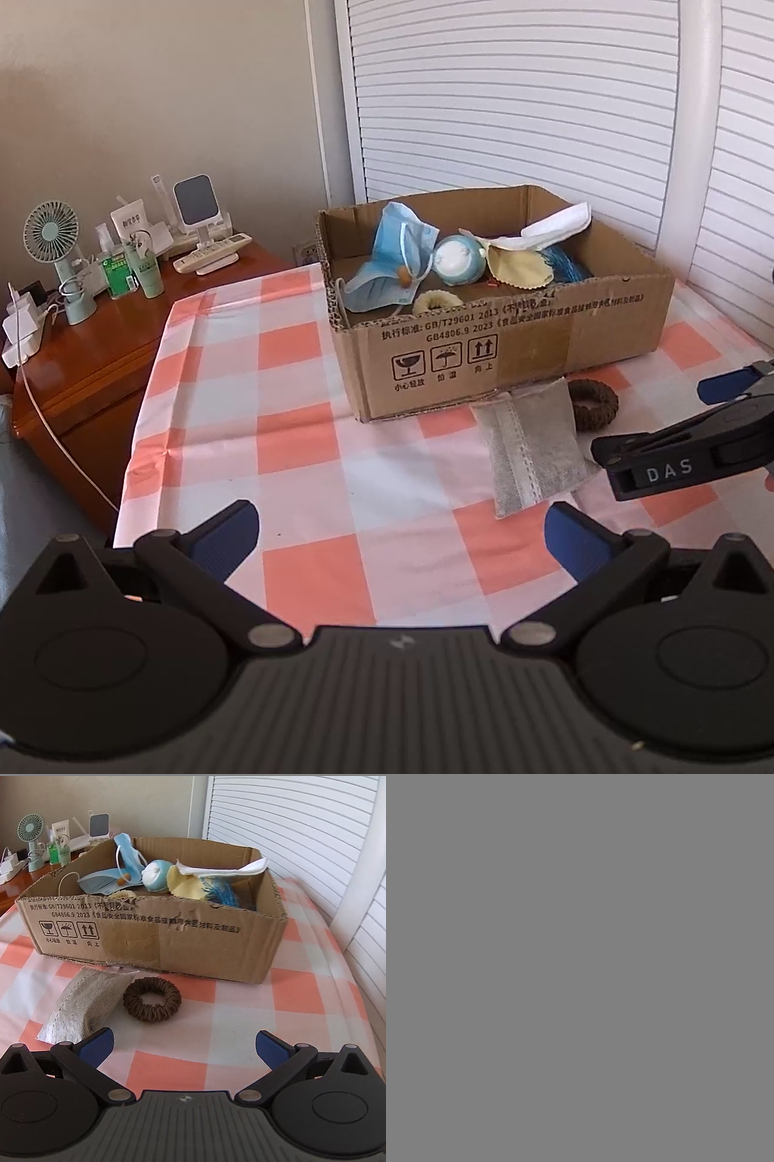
- the point at 619,89 distance to camera: 16.1 inches
- the desk fan at 53,238 camera range: 20.7 inches
- farther from lens, the nightstand at 86,369 or the point at 652,60: the nightstand at 86,369
- depth at the point at 633,127: 16.7 inches
